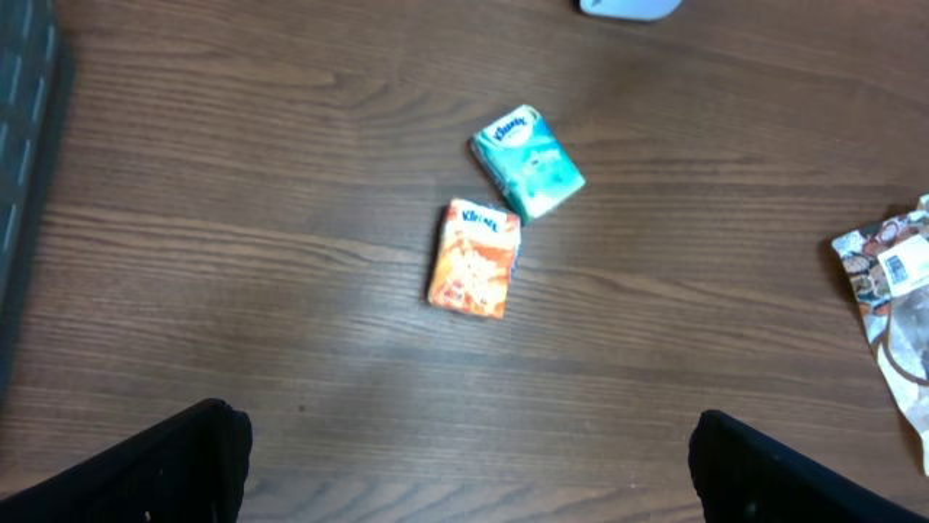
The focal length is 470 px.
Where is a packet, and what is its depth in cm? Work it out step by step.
Location: (479, 244)
Edges: (463, 311), (488, 207)
Span in pixels = √((488 - 463)² + (311 - 207)²) = 107 px
True span ≈ 7.2 cm
Distance = focal length × true span / span in pixels = 470 × 7.2 / 107 = 31.6 cm
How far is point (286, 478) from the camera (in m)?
0.304
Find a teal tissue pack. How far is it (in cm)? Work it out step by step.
Location: (517, 150)
Edges: (499, 120), (555, 205)
Span in pixels = √((555 - 499)² + (205 - 120)²) = 102 px
True span ≈ 7.3 cm
Distance = focal length × true span / span in pixels = 470 × 7.3 / 102 = 33.6 cm
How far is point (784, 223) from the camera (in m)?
0.416
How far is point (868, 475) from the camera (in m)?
0.402
